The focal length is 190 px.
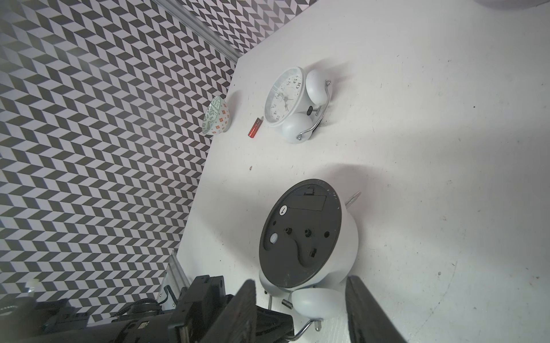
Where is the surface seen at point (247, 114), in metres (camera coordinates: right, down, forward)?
(-0.108, -0.162, 0.516)

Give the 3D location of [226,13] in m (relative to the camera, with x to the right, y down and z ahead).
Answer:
(-0.178, -0.451, 0.557)

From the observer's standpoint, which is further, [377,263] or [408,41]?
[408,41]

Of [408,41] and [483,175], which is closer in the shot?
[483,175]

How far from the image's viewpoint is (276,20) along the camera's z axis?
52.2 centimetres

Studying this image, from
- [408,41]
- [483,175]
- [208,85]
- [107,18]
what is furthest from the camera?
[208,85]

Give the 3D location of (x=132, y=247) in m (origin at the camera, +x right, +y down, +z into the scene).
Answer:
(-0.484, 0.200, 0.595)

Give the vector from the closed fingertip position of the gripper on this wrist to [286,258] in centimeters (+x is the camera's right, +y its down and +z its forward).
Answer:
(-0.2, 2.7, 10.6)

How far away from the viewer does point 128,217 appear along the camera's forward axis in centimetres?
58.2

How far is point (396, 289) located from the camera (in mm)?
181

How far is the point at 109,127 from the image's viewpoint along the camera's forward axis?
1.751 feet

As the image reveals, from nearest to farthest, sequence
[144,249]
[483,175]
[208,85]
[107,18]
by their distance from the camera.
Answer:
[483,175], [107,18], [144,249], [208,85]

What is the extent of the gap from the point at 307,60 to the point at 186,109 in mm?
463

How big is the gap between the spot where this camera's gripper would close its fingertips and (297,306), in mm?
109

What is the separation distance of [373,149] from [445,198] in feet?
0.29

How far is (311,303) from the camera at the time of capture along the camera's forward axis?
17.7 cm

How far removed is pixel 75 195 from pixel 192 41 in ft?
1.78

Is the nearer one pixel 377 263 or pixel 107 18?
pixel 377 263

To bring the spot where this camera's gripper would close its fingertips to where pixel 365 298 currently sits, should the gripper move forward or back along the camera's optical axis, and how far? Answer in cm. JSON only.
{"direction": "back", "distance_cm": 2.0}

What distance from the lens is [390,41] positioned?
0.26m

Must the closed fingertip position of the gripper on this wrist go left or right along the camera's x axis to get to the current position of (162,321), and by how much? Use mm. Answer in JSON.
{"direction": "left", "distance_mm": 114}

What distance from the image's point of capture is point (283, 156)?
1.155 ft

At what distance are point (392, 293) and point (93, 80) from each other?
2.516 feet

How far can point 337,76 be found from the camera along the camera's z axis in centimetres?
31.3

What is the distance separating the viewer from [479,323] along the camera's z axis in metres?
0.14

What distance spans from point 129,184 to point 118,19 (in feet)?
1.39

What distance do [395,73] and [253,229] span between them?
31.1cm
